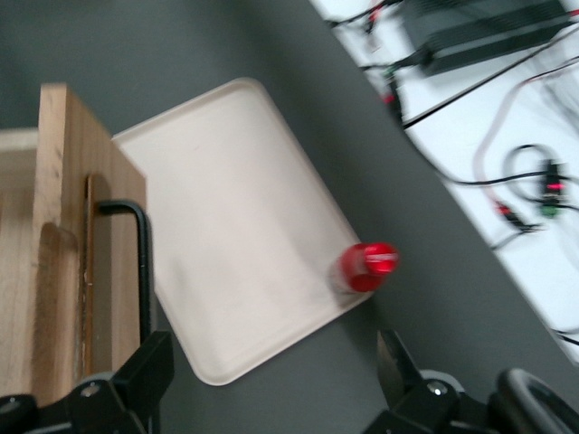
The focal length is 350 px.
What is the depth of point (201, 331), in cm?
46.0
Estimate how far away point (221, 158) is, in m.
0.518
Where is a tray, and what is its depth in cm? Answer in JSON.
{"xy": [250, 228], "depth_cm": 49.6}
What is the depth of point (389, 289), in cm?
48.4
